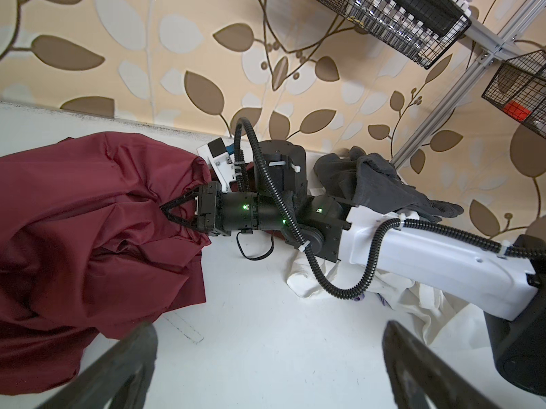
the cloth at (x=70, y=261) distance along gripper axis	13.2 centimeters
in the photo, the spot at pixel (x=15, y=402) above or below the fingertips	below
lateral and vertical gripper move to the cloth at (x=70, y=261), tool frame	left 21.1 centimeters, down 7.3 centimeters
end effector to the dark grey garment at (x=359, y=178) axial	35.8 centimeters
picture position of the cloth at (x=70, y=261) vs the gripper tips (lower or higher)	higher
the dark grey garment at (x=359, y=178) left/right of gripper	right
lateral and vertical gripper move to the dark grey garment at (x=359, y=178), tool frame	right 17.8 centimeters, down 7.1 centimeters
